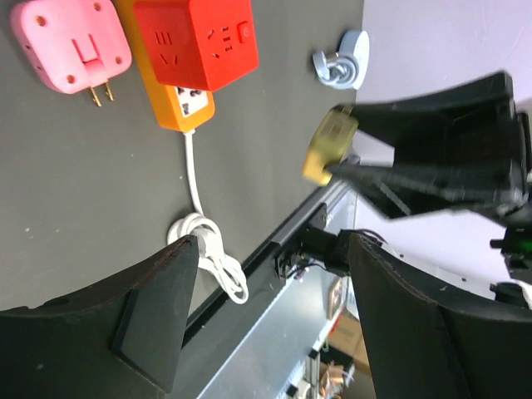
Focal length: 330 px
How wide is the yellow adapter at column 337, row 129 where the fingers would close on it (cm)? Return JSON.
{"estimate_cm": 2.7}
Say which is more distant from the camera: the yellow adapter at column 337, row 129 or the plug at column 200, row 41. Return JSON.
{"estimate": "yellow adapter"}
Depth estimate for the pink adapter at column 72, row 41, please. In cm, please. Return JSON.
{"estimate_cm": 21.4}
